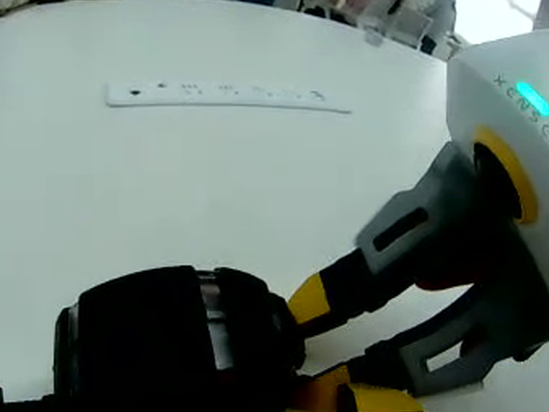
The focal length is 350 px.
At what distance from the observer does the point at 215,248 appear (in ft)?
0.70

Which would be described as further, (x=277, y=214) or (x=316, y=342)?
(x=277, y=214)

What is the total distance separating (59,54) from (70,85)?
4.33 inches

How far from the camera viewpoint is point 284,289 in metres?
0.21

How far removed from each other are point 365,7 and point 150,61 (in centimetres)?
284.9

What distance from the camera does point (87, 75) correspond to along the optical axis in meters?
0.33

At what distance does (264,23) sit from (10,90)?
1.884ft

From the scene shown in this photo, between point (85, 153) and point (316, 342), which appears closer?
point (316, 342)

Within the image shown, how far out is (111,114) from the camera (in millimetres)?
285

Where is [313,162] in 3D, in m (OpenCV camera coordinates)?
(0.037, -0.040, 0.320)

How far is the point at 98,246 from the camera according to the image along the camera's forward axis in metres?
0.18

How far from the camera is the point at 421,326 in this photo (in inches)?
5.04

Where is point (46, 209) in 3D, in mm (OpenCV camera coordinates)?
(-147, 1, 190)

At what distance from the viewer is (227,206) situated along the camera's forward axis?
0.24m

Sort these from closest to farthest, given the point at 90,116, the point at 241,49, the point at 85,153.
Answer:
the point at 85,153 < the point at 90,116 < the point at 241,49

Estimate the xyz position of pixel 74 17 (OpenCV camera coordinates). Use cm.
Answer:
(-34.4, -36.2, 49.2)

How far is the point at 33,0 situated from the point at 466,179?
86.0 centimetres

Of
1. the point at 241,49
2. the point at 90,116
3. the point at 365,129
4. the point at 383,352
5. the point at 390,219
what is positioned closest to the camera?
the point at 383,352

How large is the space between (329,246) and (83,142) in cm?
20.9

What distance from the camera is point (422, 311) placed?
0.23m

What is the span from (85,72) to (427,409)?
451 mm

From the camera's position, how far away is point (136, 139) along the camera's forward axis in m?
0.27

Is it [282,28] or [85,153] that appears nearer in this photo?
[85,153]
